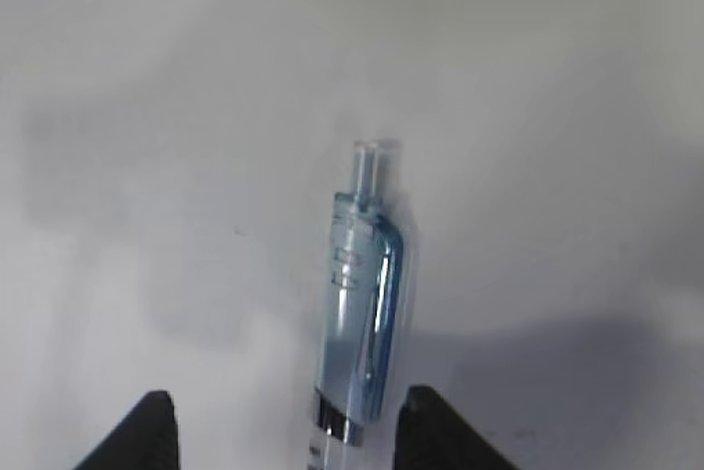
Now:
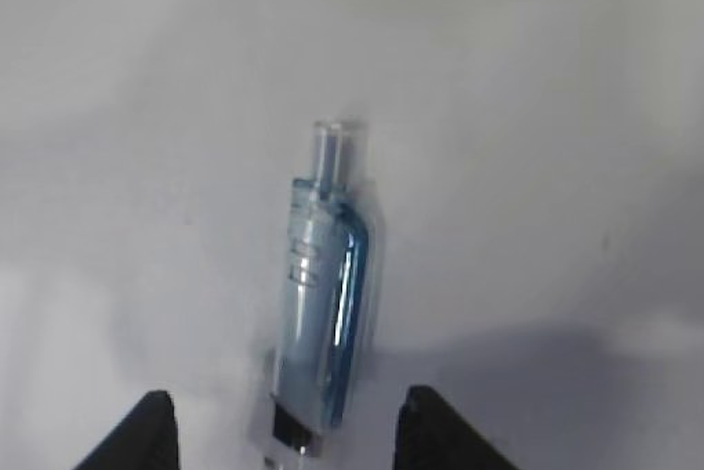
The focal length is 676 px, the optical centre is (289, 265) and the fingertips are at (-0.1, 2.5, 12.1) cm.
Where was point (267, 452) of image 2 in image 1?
[312, 441]
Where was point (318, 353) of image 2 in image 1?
[358, 350]
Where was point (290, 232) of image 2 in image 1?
[332, 241]
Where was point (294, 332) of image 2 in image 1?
[336, 331]
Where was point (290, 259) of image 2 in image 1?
[333, 265]
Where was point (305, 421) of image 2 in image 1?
[348, 413]
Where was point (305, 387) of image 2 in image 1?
[347, 382]
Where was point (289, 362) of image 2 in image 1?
[332, 359]
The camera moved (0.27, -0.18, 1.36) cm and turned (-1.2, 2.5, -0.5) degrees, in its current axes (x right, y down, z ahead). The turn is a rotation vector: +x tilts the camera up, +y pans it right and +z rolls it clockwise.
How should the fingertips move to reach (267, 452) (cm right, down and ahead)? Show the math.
In image 1: (312, 441)
Lens distortion: small
With the camera's turn undone = (312, 441) rotated by (1.2, -2.5, 0.5) degrees = (281, 426)
Shift in y = 426 − 452 = -26 px
Pixels from centre = 426 − 265 = 161 px
Depth = (focal length × move down − pixels from centre × move ahead) / shift = (676 × (-0.18) − 161 × 1.36) / (-26) = (-121.68 − 218.96) / (-26) = -340.64 / (-26) = 13.1 cm
Right of the camera = (x − centre x) × depth / focal length = (267 − 289) × 13.1 / 676 = -0.4 cm
Down from the camera = (y − centre y) × depth / focal length = (452 − 265) × 13.1 / 676 = 3.6 cm
Offset = (right, down, depth) − fingertips = (-0.4, 3.6, 13.1) − (-0.1, 2.5, 12.1) = (-0.3, 1.1, 1.0) cm
If I closed now, would that point be between the fingertips? maybe
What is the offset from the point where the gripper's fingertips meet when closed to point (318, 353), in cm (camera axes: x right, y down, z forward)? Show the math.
In image 1: (358, 350)
Lens distortion: small
With the camera's turn undone = (358, 350) rotated by (1.2, -2.5, 0.5) degrees = (328, 336)
Shift in y = 336 − 353 = -17 px
Pixels from centre = 336 − 265 = 71 px
Depth = (focal length × move down − pixels from centre × move ahead) / shift = (676 × (-0.18) − 71 × 1.36) / (-17) = (-121.68 − 96.56) / (-17) = -218.24 / (-17) = 12.8 cm
Right of the camera = (x − centre x) × depth / focal length = (318 − 289) × 12.8 / 676 = 0.5 cm
Down from the camera = (y − centre y) × depth / focal length = (353 − 265) × 12.8 / 676 = 1.7 cm
Offset = (right, down, depth) − fingertips = (0.5, 1.7, 12.8) − (-0.1, 2.5, 12.1) = (0.6, -0.8, 0.7) cm
If I closed now, would that point be between the fingertips? maybe
